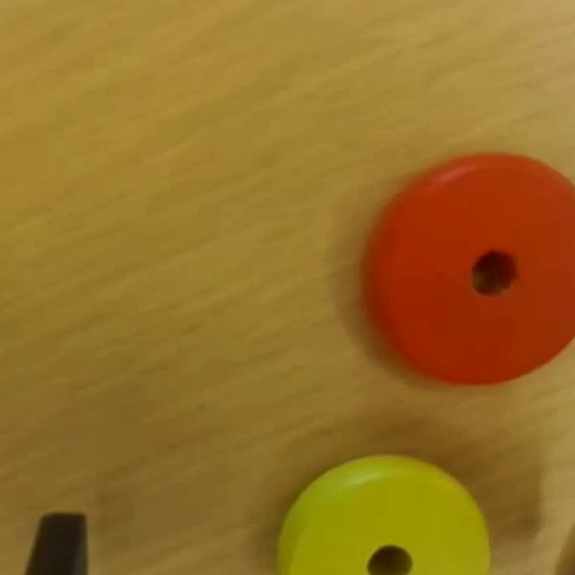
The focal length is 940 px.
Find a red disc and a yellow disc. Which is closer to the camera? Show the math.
Red disc: pixel (488, 254), depth ≈ 15.0 cm
Yellow disc: pixel (385, 549), depth ≈ 17.1 cm
Compare the depths: 15.0 < 17.1
Closer: red disc
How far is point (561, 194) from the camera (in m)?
0.145
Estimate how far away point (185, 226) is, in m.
0.154
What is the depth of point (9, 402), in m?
0.163
